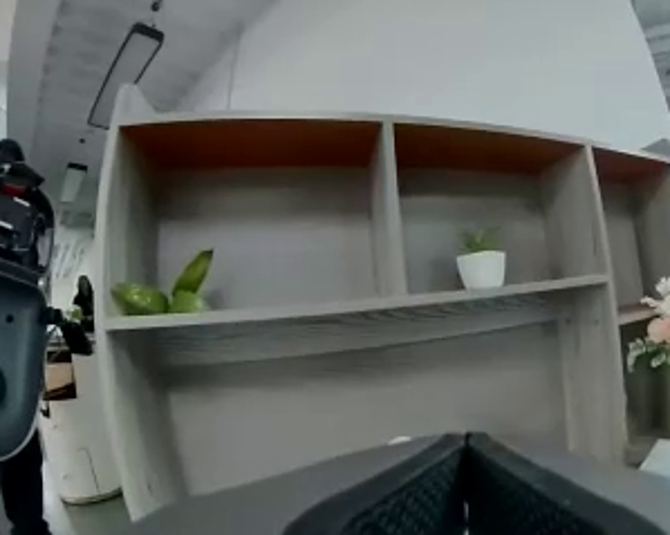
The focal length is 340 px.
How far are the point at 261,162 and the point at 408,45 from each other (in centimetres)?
89.7

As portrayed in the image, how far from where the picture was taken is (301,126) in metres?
0.392

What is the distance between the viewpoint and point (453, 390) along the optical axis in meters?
0.466

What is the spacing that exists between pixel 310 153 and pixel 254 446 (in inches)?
15.74

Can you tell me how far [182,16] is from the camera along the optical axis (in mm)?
1919

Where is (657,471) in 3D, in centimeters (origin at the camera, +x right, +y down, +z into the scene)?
(38.6, 27.4, 25.9)

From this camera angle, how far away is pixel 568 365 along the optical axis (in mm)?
457

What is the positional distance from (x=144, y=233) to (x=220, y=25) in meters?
2.252

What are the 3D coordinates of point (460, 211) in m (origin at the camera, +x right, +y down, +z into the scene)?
(0.193, -0.091, 0.504)

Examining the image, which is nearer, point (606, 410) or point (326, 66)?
point (606, 410)

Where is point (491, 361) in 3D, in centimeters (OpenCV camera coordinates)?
(23.5, 15.0, 47.3)

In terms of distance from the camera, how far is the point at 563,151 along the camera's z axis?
0.413 metres

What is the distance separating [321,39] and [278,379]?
1.507 m

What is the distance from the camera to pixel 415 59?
1018 millimetres

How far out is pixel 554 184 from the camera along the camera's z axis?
46.9 cm

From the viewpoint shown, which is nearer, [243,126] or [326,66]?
[243,126]

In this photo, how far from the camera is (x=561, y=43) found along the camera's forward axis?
66.6 centimetres

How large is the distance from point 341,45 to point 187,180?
114.9 centimetres

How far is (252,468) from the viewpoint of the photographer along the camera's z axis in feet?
1.457

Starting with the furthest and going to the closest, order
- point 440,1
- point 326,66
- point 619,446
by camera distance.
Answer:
point 326,66 > point 440,1 > point 619,446

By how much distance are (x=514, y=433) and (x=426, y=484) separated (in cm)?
50.1

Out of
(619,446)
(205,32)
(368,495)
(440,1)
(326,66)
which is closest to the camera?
(368,495)

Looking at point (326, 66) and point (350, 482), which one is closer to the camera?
point (350, 482)
